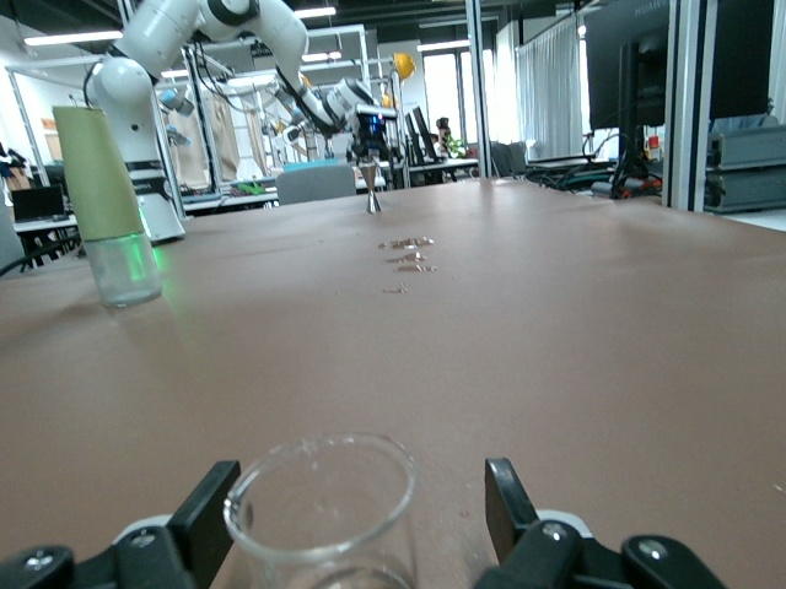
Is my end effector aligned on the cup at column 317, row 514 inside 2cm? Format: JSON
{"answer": false}

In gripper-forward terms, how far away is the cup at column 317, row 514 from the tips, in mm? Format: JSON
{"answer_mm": 27}

